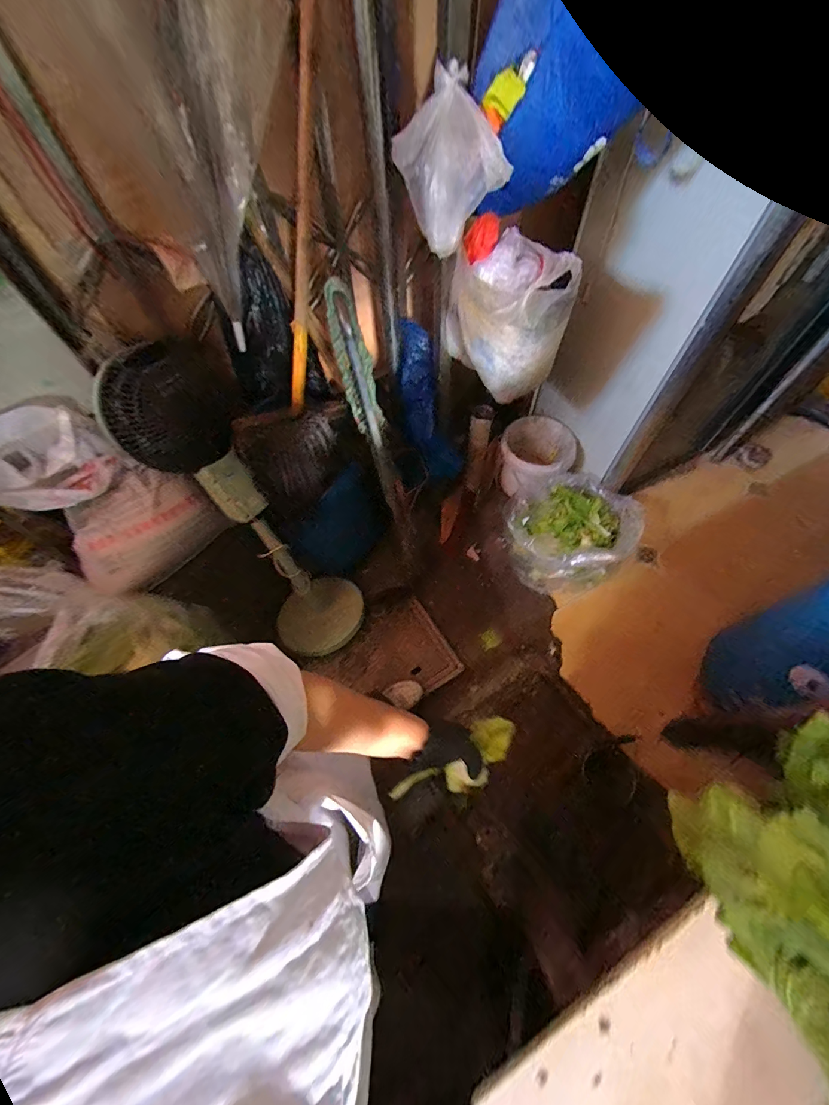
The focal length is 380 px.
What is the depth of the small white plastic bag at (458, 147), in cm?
70.8
